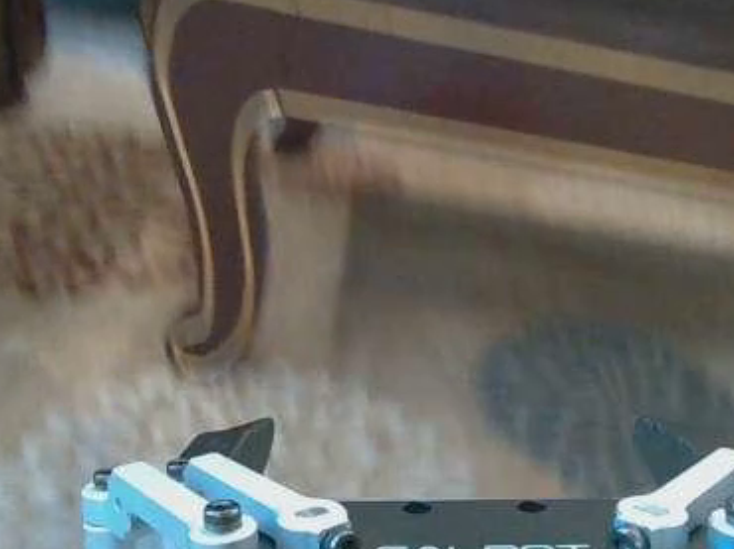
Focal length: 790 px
Question: Say how far the surface at (6, 167) is from the surface at (127, 371).
Answer: around 55.3cm

Question: What is the depth value of the surface at (320, 28)?
Answer: around 67.8cm

Question: How far away from the viewer does the surface at (487, 143) sit?
Answer: around 71.2cm

Question: what depth is the surface at (127, 371) at
Answer: around 84.4cm

Question: Can you tell if the surface at (6, 167) is closer to the camera than the surface at (719, 250)? Return a boolean.
Answer: true

Question: From where this photo was taken, how far away is the surface at (203, 113)?
Answer: around 72.3cm

Question: Depth of the surface at (310, 185) from the viewer?
Answer: around 137.5cm

